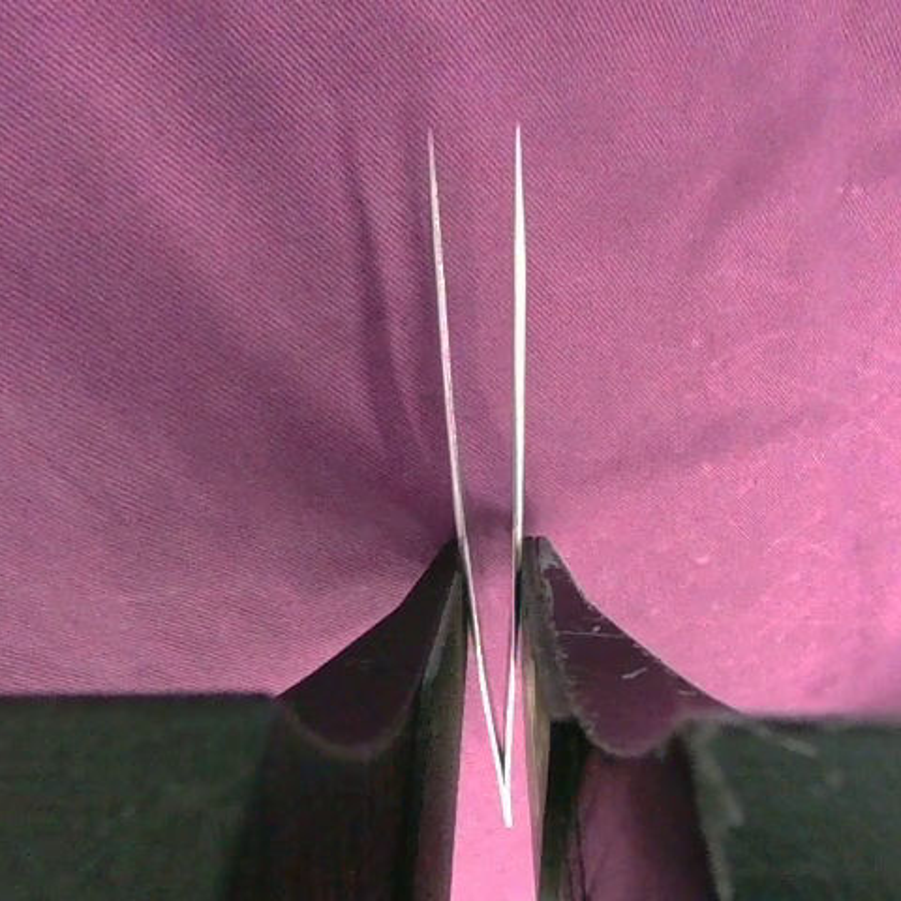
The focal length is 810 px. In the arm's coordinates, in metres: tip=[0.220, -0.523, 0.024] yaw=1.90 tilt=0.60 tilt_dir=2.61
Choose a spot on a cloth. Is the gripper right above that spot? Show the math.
Cloth: at (68, 458)
Spot straight below the gripper: (487, 548)
Offset right in the image: about -0.063 m
Offset up in the image: about 0.034 m
Image right, in the arm's axes = (cos(yaw), sin(yaw)) = (cos(1.90), sin(1.90)) = (-0.323, 0.946)
Image up, in the arm's axes = (-sin(yaw), cos(yaw)) = (-0.946, -0.323)
Move = offset right * image right + offset up * image up = -0.063 * (-0.323, 0.946) + 0.034 * (-0.946, -0.323) = (-0.012, -0.071) m
Target = tip + move = (0.220, -0.523) + (-0.012, -0.071) = (0.208, -0.594) m
Length of the move = sqrt((-0.012)^2 + (-0.071)^2) = 0.072 m
Lined up (within 0.02 m)? 0.072 >= 0.02, so no
